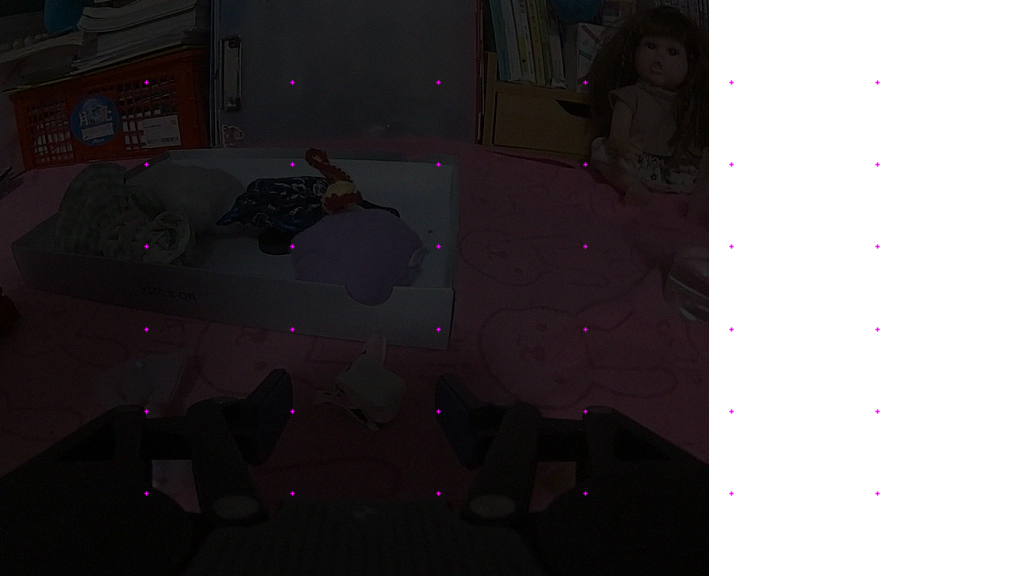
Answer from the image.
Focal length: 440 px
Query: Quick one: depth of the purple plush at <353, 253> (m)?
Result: Maybe 0.223 m.
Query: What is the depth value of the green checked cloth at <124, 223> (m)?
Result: I'd estimate 0.247 m.
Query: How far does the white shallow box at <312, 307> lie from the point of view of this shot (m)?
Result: It's roughly 0.206 m from the lens.
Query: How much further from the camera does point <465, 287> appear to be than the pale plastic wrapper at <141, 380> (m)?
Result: Point <465, 287> is farther by 0.083 m.
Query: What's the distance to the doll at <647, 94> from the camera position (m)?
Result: The doll at <647, 94> sits about 0.383 m away.
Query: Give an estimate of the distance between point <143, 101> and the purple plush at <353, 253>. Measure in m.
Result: I get 0.488 m.
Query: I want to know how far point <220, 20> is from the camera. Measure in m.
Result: That's 0.468 m.
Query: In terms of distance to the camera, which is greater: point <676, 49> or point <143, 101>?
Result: Probably point <143, 101>.
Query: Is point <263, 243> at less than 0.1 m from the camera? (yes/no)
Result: No
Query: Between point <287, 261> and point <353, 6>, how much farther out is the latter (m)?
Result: It's 0.176 m farther away.
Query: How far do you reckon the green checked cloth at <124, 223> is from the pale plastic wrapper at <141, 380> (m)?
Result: Somewhere around 0.121 m.
